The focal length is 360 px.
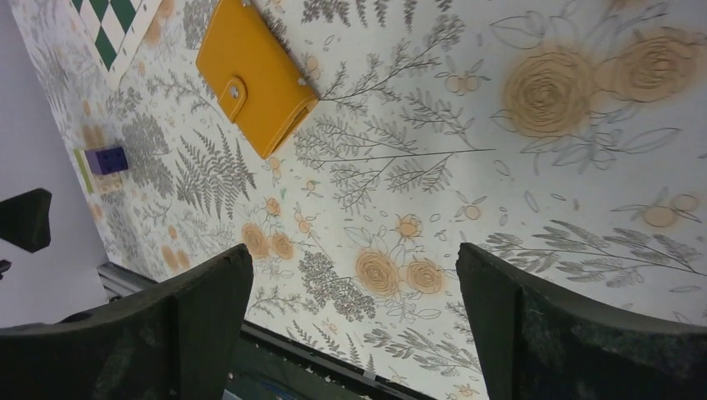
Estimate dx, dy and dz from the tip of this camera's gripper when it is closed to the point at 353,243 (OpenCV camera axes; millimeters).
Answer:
(-2, 13, 140)

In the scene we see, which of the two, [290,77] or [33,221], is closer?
[290,77]

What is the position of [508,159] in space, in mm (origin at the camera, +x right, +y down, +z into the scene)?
(84, -25, 199)

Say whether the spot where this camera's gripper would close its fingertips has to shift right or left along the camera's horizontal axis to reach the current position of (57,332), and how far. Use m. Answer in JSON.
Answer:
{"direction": "left", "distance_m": 0.047}

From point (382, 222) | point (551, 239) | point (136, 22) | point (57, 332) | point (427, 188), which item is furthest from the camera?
point (136, 22)

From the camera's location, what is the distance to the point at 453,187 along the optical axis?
0.733ft

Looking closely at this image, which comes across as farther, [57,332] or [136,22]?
[136,22]

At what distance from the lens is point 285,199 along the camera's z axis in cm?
31.9

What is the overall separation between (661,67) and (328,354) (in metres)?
0.339

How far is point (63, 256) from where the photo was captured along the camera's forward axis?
2.284 ft

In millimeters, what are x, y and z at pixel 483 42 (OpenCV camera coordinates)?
(66, -84, 186)

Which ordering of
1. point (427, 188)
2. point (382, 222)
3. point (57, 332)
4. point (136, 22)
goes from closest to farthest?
point (57, 332) < point (427, 188) < point (382, 222) < point (136, 22)

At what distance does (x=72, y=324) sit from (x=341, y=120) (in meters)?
0.209

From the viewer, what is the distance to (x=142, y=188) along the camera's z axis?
48.5 cm

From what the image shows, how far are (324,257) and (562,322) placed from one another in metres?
0.252

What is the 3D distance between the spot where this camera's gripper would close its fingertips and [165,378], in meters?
0.083

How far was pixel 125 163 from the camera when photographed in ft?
1.582

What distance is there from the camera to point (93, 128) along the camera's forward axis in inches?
20.11

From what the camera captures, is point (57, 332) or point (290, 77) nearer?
point (57, 332)

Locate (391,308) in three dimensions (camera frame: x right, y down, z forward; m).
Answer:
(0.028, 0.084, 0.290)

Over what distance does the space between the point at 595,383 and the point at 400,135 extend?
18.6cm

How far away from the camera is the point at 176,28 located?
1.075 feet

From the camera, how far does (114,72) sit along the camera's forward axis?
1.370 ft

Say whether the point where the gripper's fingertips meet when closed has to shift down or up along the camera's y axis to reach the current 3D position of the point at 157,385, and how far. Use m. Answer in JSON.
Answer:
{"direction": "down", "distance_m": 0.022}

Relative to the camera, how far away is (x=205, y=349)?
0.338ft

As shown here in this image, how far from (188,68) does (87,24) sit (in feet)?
0.648

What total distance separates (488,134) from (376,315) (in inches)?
6.92
